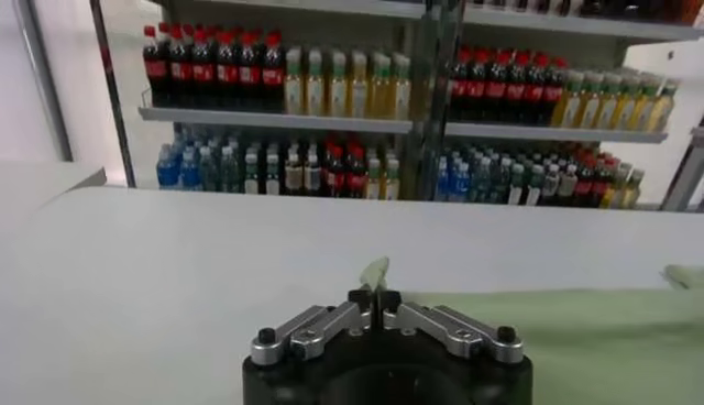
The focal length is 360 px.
- Which one is farther, camera-wise: pixel (20,164) or pixel (380,143)? Reply in plain English.
- Comparing pixel (20,164) with pixel (380,143), the object at greater depth is pixel (380,143).
- Which one is farther, camera-wise: pixel (561,162) or pixel (523,263)? Reply in plain English.
- Comparing pixel (561,162) with pixel (523,263), the object at greater depth is pixel (561,162).
- What's the straight distance from pixel (523,263) over to pixel (300,37)? Reply in plain English.
- From pixel (523,263) to pixel (300,37) it is 1.30 m.
- Estimate depth: pixel (392,187). Reply in plain English.
- The camera sees pixel (392,187) at a depth of 1.33 m.
- In three-dimensional space, how far apart are pixel (392,187) and pixel (458,95)? Reply in plain English.
- Measured point to point, pixel (392,187) and pixel (458,95) are 0.39 m apart.
- How far from pixel (561,162) is pixel (20,164)? Reply in plain English.
- A string stretched from pixel (20,164) to pixel (561,162) would measure 1.61 m.
